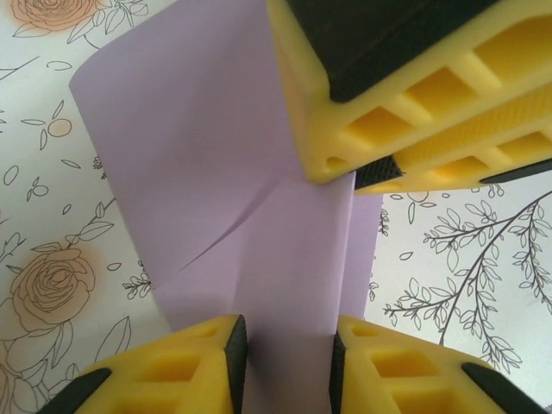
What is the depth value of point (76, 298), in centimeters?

Looks like 11.3 centimeters.

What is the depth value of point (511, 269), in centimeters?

Looks like 12.5 centimeters.

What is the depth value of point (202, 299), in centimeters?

Looks like 11.5 centimeters.

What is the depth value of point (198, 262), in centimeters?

Looks like 11.9 centimeters.

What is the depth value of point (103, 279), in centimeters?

Looks like 11.5 centimeters.

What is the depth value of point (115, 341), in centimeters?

Looks like 10.8 centimeters.

